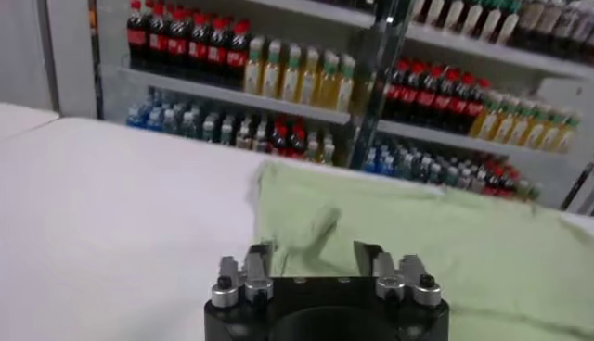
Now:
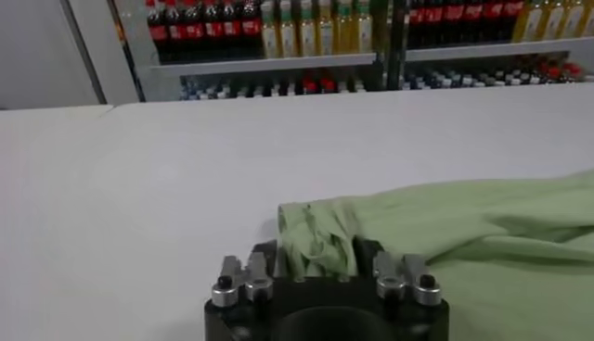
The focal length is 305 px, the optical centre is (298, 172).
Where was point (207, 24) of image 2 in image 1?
[191, 43]
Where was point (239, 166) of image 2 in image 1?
[191, 234]
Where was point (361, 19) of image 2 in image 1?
[343, 81]
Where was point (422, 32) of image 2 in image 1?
[396, 108]
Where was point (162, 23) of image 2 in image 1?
[143, 29]
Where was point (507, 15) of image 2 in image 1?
[468, 113]
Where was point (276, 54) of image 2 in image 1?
[254, 90]
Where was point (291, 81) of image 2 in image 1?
[264, 118]
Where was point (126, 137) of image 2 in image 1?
[62, 162]
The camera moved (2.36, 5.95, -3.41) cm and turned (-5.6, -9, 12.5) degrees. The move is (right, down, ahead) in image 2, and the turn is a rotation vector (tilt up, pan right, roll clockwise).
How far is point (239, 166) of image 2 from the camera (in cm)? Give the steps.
In image 1: (191, 234)
Lens distortion: small
With the camera's turn undone = (191, 234) rotated by (5.6, 9, -12.5) degrees = (255, 217)
Parallax in y = 217 - 166 = 51 px
Pixels from centre = 217 - 172 = 45 px
Depth = (focal length · move down - pixels from centre · move ahead) / parallax = (305 · 5.95 - 45 · (-3.41)) / 51 = (1814.75 - (-153.45)) / 51 = 1968.2 / 51 = 38.6 cm
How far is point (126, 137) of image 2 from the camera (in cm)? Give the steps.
In image 1: (62, 162)
Lens distortion: small
With the camera's turn undone = (62, 162) rotated by (5.6, 9, -12.5) degrees = (130, 176)
Parallax in y = 176 - 137 = 39 px
Pixels from centre = 176 - 172 = 4 px
Depth = (focal length · move down - pixels from centre · move ahead) / parallax = (305 · 5.95 - 4 · (-3.41)) / 39 = (1814.75 - (-13.64)) / 39 = 1828.39 / 39 = 46.9 cm
